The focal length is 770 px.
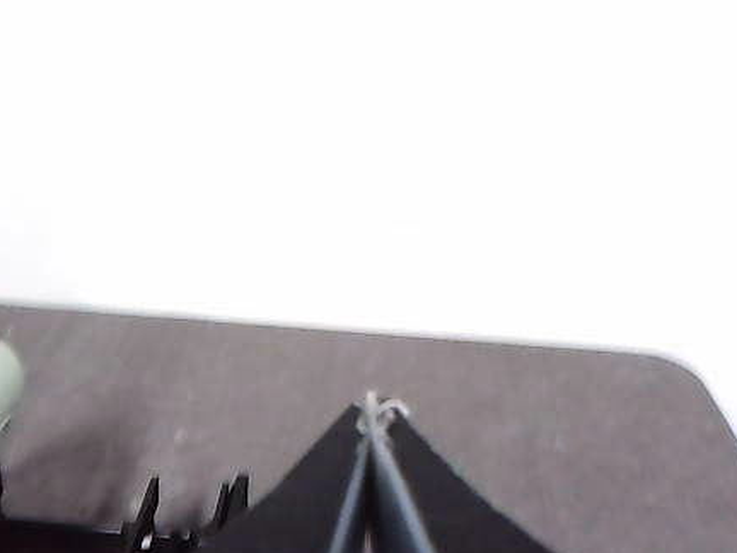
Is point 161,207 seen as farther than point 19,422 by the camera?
Yes

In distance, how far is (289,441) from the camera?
2.277ft

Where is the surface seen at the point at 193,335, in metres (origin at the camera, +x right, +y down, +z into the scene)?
(-0.185, 0.062, 0.817)

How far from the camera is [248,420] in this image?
711 mm

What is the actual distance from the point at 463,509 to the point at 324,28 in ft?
2.184

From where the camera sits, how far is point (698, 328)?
0.844 metres

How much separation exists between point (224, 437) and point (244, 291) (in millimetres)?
200

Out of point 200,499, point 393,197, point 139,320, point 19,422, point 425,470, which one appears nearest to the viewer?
point 425,470

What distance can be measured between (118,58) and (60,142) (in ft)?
0.354

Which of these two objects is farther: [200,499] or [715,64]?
[715,64]

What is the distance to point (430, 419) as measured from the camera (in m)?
0.739

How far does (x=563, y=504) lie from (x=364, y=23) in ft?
1.512

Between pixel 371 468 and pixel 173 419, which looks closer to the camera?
pixel 371 468

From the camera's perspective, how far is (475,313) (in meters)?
0.847

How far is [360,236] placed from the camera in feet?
2.636

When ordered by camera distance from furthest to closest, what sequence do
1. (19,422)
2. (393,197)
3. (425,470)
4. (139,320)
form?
(139,320), (393,197), (19,422), (425,470)

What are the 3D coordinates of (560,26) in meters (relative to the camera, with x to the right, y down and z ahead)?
(0.174, -0.228, 0.697)

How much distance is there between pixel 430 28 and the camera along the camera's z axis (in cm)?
70.2

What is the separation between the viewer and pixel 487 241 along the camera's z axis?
2.633 feet

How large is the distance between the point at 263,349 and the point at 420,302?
0.177 m

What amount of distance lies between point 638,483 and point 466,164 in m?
0.338

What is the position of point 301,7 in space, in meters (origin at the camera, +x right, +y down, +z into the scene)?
(-0.061, -0.244, 0.697)

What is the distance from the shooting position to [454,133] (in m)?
0.748
